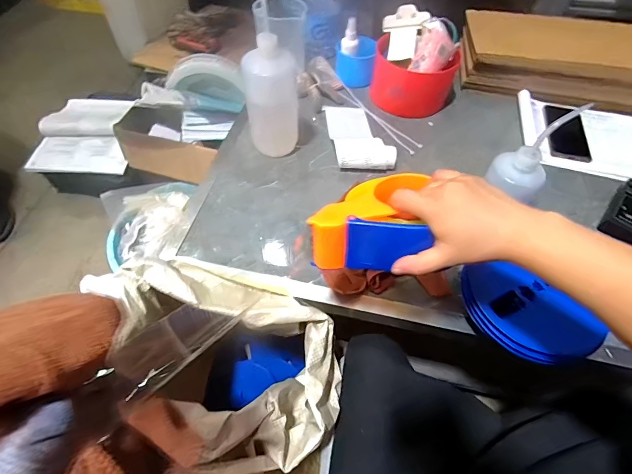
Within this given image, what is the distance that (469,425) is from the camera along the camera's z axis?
47.7 cm

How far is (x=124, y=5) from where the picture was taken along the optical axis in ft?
4.494

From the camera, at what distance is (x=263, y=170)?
0.658 m

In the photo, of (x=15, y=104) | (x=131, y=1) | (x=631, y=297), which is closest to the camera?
(x=631, y=297)

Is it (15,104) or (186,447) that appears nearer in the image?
(186,447)

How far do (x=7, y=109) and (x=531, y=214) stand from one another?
2.261 meters

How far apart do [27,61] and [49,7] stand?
1.109ft

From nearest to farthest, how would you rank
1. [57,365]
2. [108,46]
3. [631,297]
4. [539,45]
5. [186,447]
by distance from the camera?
[57,365]
[186,447]
[631,297]
[539,45]
[108,46]

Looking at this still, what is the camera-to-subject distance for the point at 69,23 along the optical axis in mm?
1823

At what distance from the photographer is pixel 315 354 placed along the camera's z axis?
1.515 ft

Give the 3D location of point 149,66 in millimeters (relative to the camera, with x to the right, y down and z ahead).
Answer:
(-644, -659, 1364)

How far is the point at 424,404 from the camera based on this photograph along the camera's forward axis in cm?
47.6

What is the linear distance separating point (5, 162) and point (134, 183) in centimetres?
52.2

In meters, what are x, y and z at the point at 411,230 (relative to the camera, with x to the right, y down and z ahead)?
(0.092, -0.007, 0.338)

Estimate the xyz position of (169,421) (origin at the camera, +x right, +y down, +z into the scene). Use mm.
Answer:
(-92, 116, 221)

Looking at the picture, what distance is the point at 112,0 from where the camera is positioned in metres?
1.365

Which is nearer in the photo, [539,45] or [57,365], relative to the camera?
[57,365]

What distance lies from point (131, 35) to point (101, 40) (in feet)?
2.166

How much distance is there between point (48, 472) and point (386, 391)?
0.402 meters

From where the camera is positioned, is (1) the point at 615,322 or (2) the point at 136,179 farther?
(2) the point at 136,179

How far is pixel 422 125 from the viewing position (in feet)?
2.471

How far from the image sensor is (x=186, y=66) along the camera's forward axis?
1.057 m

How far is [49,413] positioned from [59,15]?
93.50 inches
